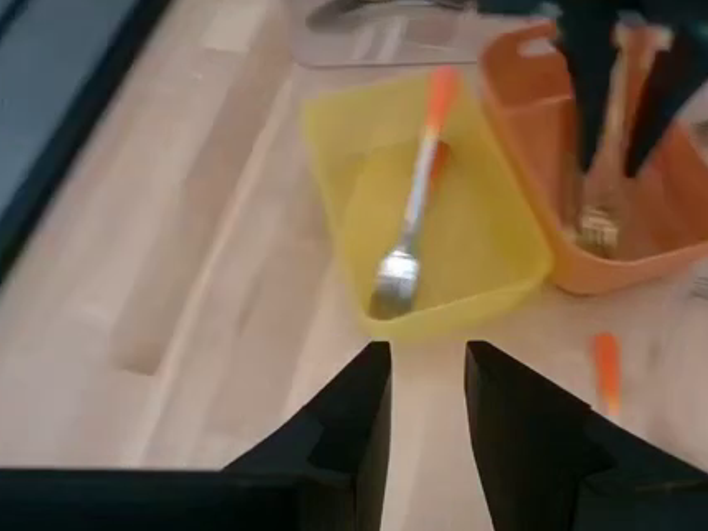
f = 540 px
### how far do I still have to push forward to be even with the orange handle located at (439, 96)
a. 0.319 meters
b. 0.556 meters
a

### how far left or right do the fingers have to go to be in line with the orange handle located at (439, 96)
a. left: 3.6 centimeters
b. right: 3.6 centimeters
b

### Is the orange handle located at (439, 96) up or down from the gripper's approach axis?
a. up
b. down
a

